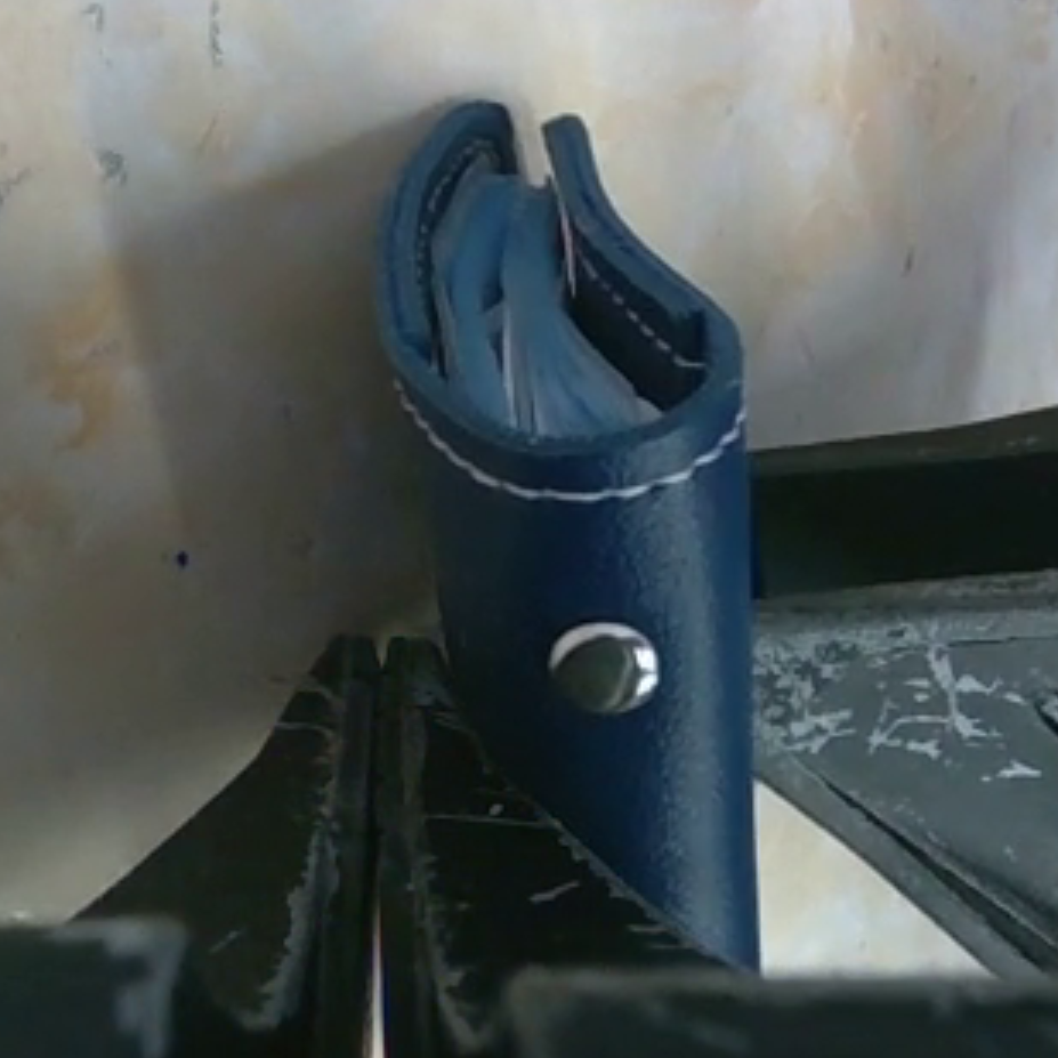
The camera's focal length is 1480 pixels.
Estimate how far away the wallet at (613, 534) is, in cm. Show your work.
Real size ~ 2.6 cm
Edge pixels: (434, 570), (747, 508)
Apparent size = sqrt((747 - 434)**2 + (570 - 508)**2) = 319 px
Distance from the camera = focal length * real size / apparent size = 1480 * 2.6 / 319 = 12.1 cm
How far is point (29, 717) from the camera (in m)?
0.13
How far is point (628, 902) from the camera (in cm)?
8.5
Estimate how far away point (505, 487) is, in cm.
11.3
